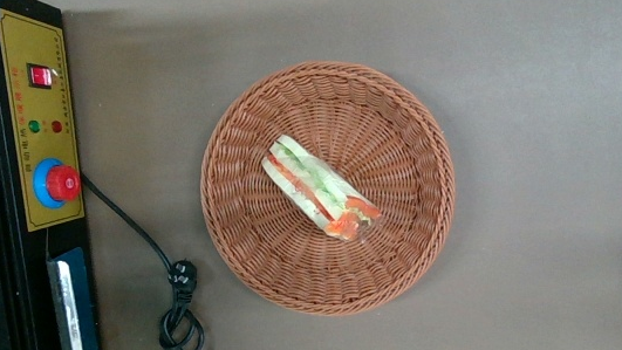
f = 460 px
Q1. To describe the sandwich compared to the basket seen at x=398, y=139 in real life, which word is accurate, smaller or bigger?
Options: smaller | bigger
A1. smaller

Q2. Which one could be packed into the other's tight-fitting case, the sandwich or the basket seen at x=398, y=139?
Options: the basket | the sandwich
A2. the sandwich

